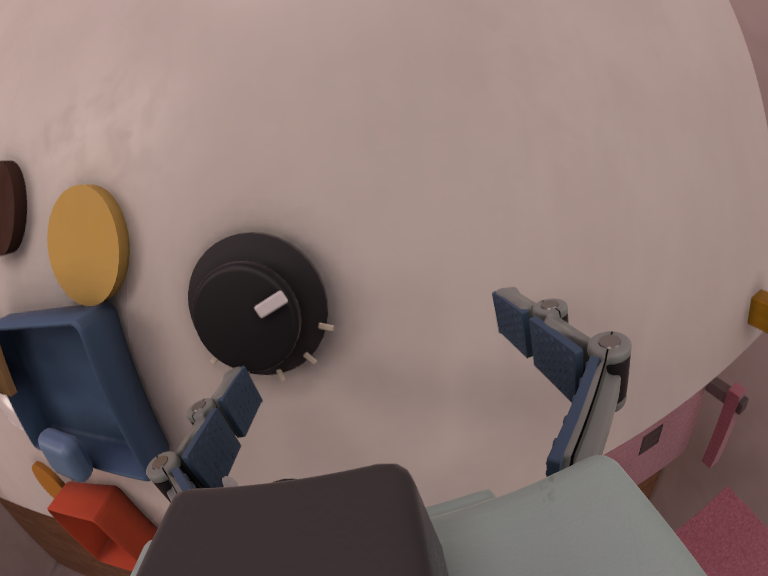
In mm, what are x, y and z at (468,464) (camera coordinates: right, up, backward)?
(81, -169, -275)

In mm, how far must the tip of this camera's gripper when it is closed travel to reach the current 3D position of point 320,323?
50

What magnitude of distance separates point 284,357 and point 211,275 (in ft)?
0.21

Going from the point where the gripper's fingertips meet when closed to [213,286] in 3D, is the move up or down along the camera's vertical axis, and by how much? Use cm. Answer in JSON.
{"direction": "up", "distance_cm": 3.4}

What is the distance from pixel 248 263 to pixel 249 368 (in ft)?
0.22

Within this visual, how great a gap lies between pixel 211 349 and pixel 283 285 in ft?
0.21

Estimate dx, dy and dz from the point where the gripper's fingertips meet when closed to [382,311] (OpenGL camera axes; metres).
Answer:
(0.006, 0.017, -0.057)

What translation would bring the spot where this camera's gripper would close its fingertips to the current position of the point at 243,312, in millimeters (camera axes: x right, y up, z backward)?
(-75, 19, -9)

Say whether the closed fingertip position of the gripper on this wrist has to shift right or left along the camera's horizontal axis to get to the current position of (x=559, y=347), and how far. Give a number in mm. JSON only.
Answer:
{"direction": "right", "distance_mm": 70}

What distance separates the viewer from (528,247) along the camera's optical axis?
220 millimetres

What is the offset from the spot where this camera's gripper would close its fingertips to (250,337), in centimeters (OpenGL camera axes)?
(-7.3, 0.4, -1.4)

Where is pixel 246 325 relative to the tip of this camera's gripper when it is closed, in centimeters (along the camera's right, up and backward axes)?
(-7.4, 1.1, -1.2)

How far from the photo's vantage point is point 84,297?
19.2cm

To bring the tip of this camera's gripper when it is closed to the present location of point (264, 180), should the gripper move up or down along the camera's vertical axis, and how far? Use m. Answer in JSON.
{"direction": "up", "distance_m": 0.104}

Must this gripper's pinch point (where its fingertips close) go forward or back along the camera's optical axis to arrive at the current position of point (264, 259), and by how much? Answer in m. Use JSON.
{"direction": "forward", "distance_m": 0.026}

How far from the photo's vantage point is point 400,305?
0.741 ft

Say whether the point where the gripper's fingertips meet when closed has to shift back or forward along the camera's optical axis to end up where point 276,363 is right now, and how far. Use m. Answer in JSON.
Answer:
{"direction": "forward", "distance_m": 0.020}

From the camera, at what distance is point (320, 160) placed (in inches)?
7.70

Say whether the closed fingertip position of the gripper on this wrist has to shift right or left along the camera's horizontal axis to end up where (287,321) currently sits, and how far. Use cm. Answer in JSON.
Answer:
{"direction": "left", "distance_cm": 4.8}

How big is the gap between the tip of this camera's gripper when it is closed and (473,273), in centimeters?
9.8
